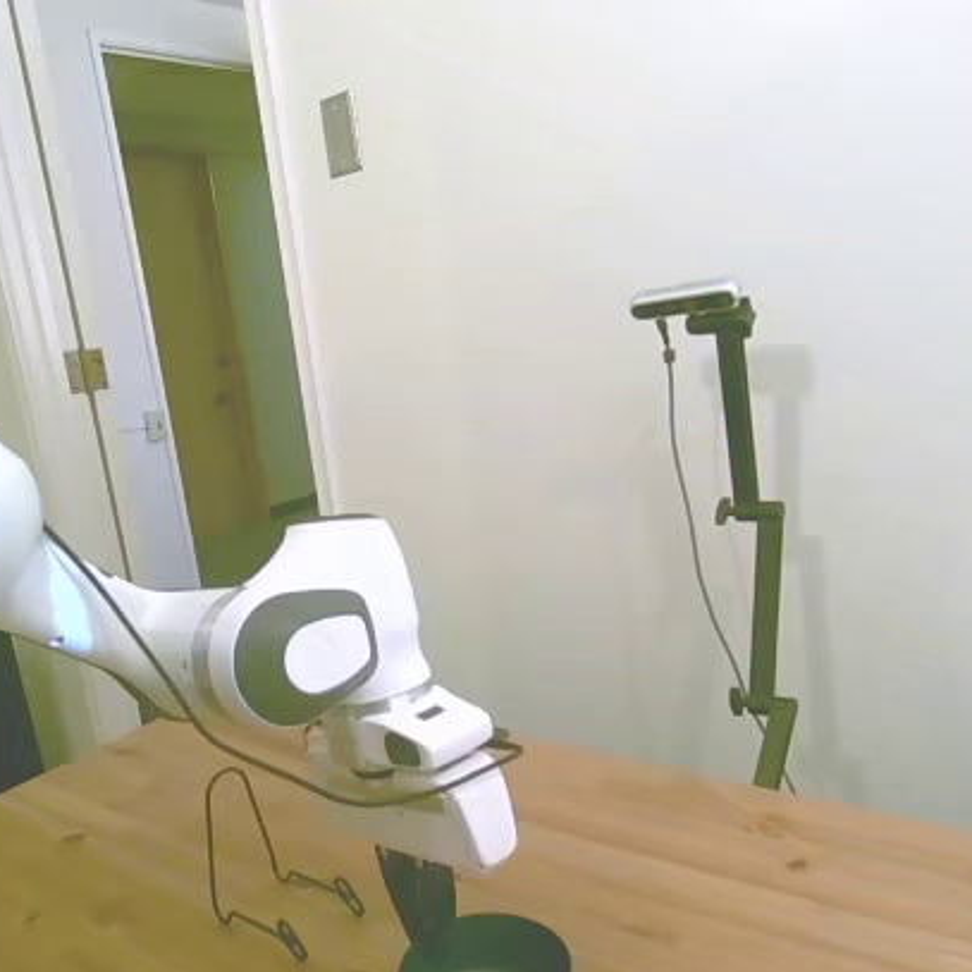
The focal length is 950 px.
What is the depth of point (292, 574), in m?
0.619
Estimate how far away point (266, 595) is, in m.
0.596
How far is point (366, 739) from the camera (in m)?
0.657
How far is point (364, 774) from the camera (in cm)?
68.6
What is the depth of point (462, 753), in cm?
63.4
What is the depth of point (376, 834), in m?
0.717
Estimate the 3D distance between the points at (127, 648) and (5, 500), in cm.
19.9
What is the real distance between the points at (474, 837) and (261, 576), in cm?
22.2
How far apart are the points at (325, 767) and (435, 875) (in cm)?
12.3
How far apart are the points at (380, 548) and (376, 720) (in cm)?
11.9
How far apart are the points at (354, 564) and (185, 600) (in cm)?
12.2
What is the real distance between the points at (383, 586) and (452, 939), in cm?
27.9
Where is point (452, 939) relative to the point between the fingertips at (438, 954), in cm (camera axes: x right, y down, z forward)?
1.0, -1.7, -1.6
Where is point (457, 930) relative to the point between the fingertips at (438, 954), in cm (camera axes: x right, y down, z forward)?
1.4, -2.4, -1.4
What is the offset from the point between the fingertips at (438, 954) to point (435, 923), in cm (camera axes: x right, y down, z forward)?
-0.3, -3.4, -2.9
